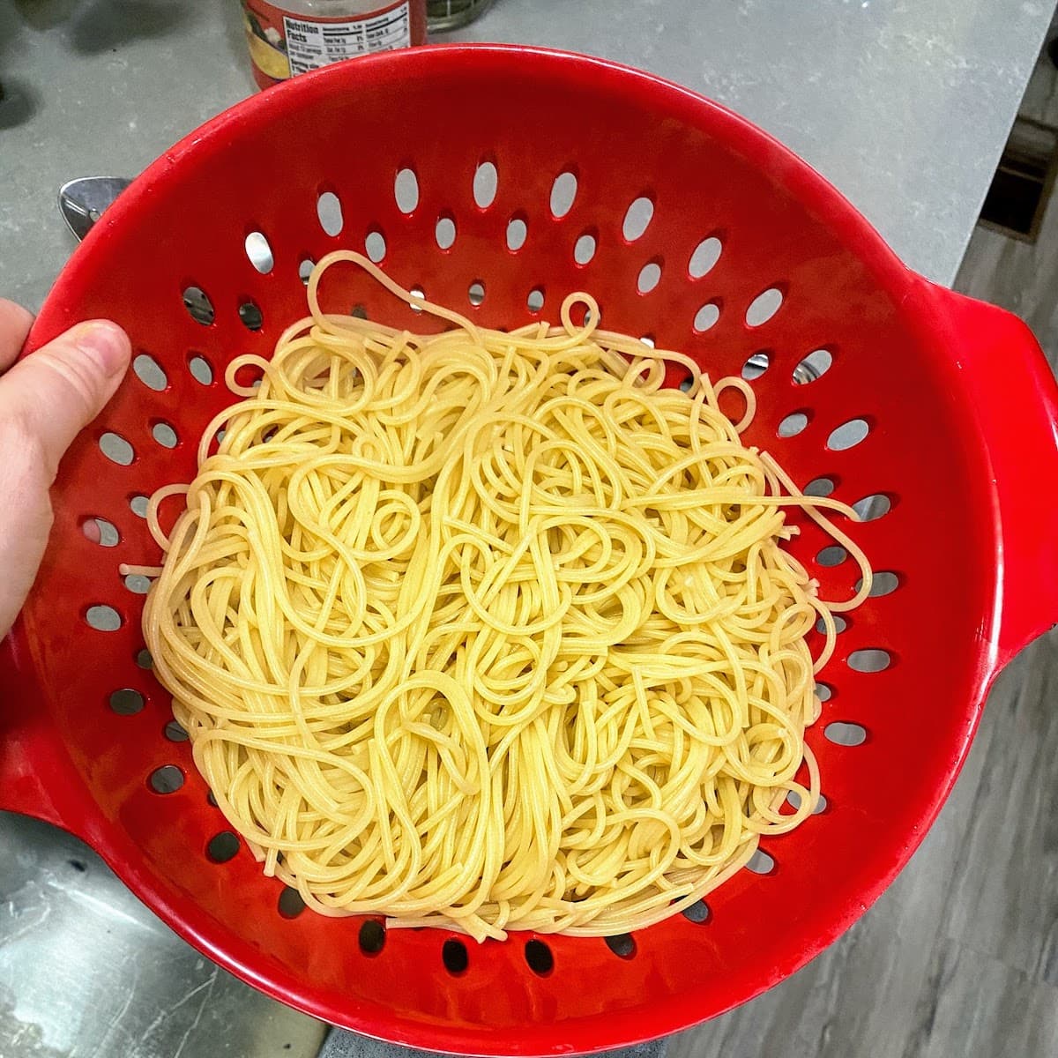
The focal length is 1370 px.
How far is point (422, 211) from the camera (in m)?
0.371
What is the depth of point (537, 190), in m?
0.367
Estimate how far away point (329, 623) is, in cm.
36.3
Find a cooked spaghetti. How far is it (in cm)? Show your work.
Position in the image: (488, 623)
Endpoints: (160, 491), (815, 777)
Span in pixels = sqrt((815 - 160)^2 + (777 - 491)^2) = 715 px
Physical span: about 19.0 cm
Depth = focal length * physical span / span in pixels = 1370 * 19.0 / 715 = 36.4 cm
